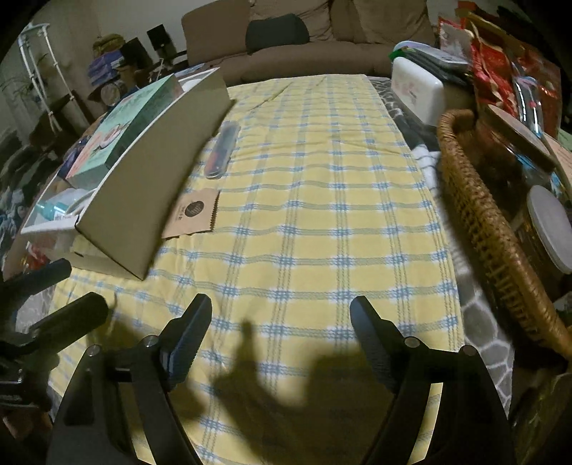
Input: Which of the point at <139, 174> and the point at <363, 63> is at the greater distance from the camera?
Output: The point at <363, 63>
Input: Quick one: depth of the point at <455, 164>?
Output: 12.0cm
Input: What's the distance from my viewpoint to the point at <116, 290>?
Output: 19.1cm
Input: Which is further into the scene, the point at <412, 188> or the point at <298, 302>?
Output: The point at <412, 188>
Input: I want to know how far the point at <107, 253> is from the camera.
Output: 15.1cm
